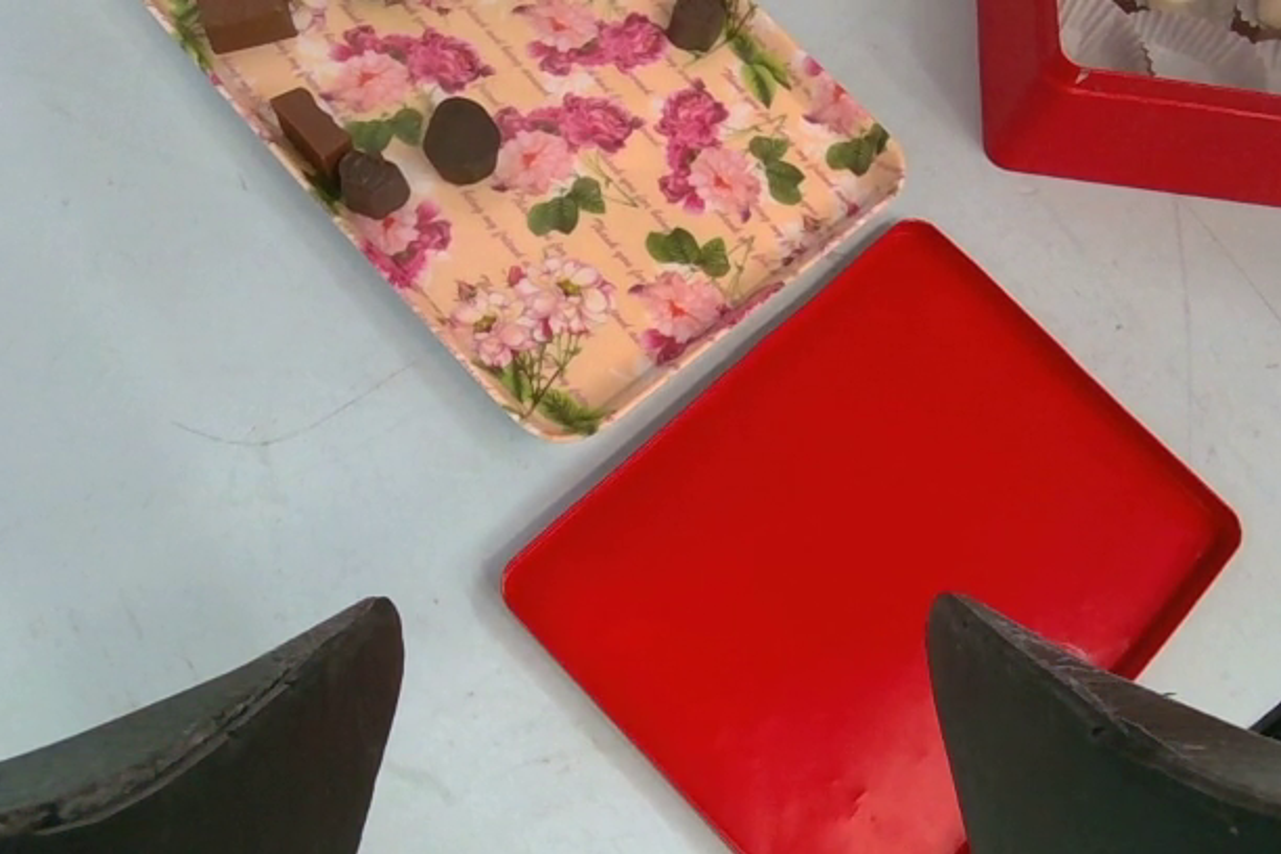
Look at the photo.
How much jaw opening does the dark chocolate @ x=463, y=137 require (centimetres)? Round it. 3 centimetres.
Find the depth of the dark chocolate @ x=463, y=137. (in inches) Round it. 14 inches.
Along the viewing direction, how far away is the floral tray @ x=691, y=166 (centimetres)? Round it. 40 centimetres.
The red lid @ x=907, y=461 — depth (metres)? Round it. 0.38 metres.
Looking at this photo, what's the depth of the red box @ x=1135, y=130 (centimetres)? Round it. 39 centimetres.
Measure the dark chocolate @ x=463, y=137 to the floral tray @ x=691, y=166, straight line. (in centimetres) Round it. 10 centimetres.
